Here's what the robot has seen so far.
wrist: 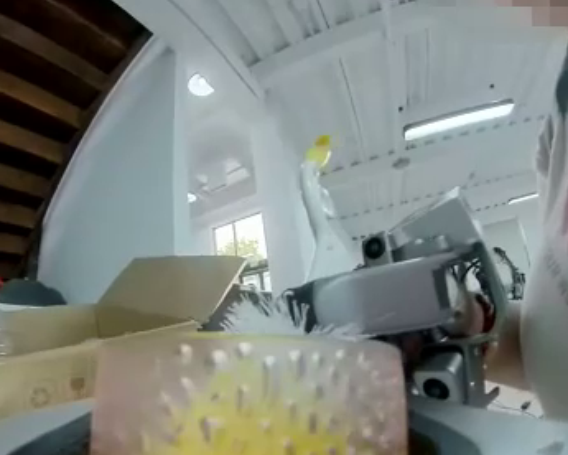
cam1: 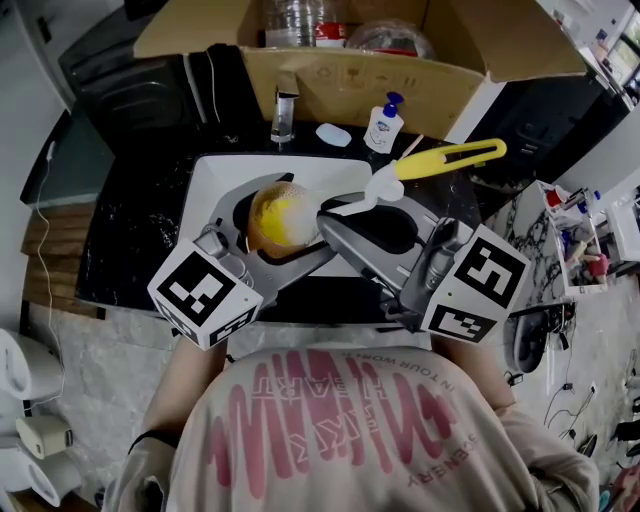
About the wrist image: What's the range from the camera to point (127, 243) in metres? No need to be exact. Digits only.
0.99

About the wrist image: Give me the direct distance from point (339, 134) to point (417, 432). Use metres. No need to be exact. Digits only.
2.89

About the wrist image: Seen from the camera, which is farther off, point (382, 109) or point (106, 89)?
point (382, 109)

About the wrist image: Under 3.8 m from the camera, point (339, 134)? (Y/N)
Y

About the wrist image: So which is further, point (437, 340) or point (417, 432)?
point (437, 340)

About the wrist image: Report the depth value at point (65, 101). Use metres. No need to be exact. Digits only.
1.14

